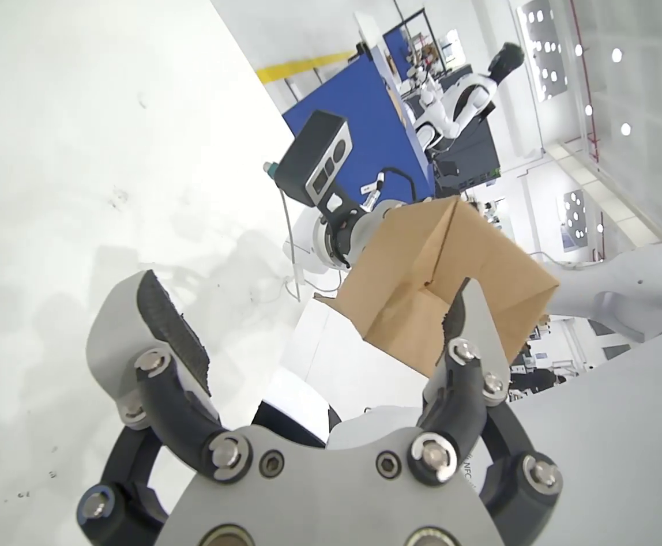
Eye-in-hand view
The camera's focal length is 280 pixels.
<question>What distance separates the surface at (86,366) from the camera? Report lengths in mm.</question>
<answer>about 221 millimeters</answer>
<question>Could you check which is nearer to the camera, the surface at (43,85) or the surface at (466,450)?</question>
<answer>the surface at (466,450)</answer>
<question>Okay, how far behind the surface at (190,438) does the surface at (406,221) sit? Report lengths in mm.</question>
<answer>about 96 millimeters</answer>
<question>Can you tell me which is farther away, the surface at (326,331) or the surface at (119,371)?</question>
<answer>the surface at (326,331)</answer>
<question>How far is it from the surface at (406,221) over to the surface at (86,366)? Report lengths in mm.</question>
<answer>about 279 millimeters</answer>
